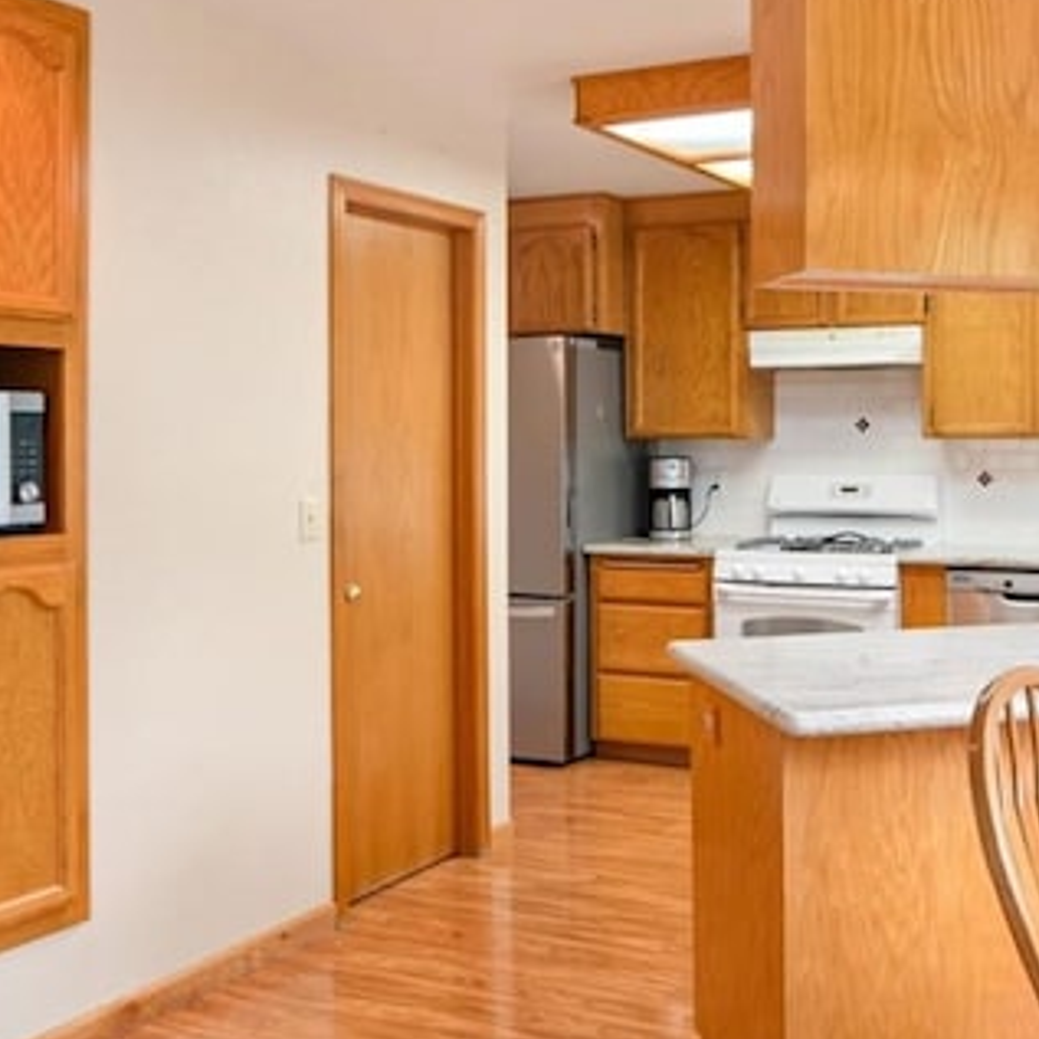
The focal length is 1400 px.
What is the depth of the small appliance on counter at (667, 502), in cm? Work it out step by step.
Edge pixels: (669, 454), (670, 540)
Physical size ≈ 38.4 cm
Size in pixels = √((670 - 669)² + (540 - 454)²) = 86 px
Distance from the camera = focal length × physical size / size in pixels = 1400 × 38.4 / 86 = 625.1 cm
